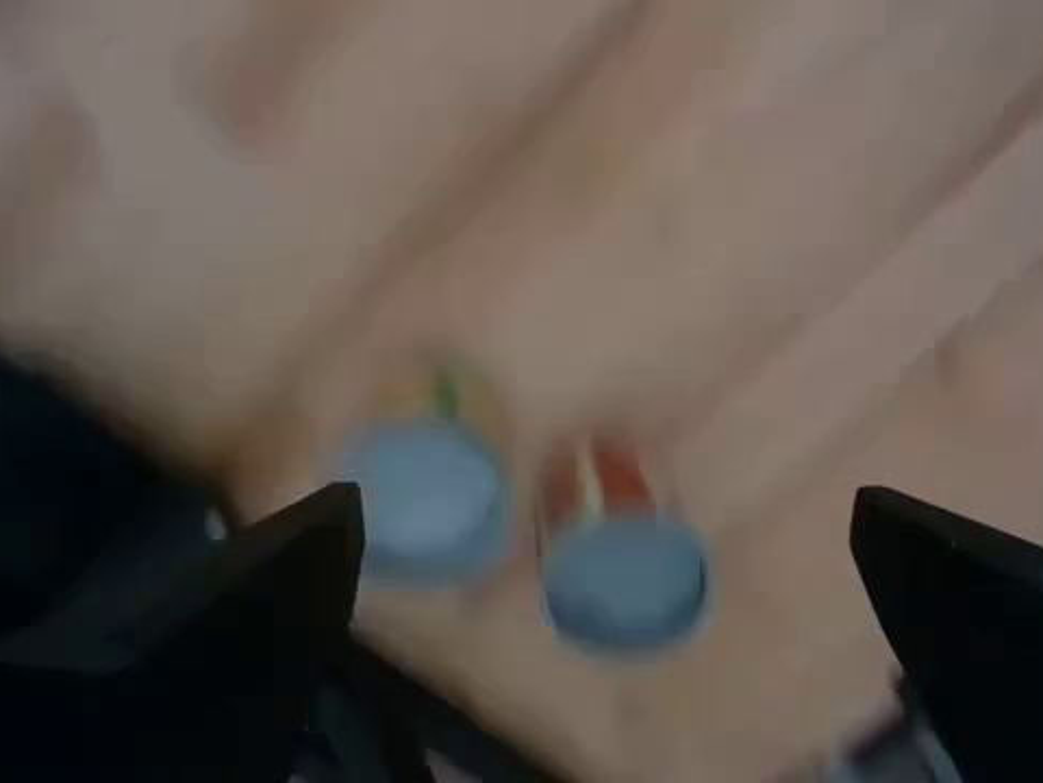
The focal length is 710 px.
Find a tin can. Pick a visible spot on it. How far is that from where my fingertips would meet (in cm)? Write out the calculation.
Where the fingertips would meet: at (621, 521), depth ~ 11.0 cm
Tin can: at (622, 553), depth ~ 26.1 cm
Forward = object depth - fingertip depth = 26.1 - 11.0 = 15.1 cm
Right of the fingertips ~ 1.4 cm
Down from the fingertips ~ 3.8 cm
Total distance = sqrt(forward**2 + right**2 + down**2) = sqrt(15.1**2 + 1.4**2 + 3.8**2) = 15.6 cm
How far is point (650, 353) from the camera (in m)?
0.291
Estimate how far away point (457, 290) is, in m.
0.276
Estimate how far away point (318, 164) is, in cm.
25.6
